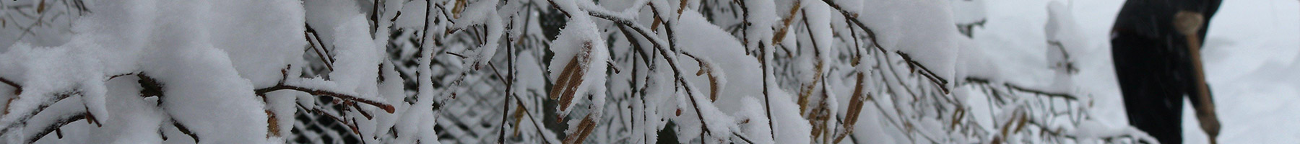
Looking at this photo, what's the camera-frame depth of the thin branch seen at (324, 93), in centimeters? 108.7
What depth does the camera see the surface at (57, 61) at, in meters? 1.016
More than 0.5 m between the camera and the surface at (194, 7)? yep
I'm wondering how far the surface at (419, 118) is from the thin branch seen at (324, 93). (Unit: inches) 9.7
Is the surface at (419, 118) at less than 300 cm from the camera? yep
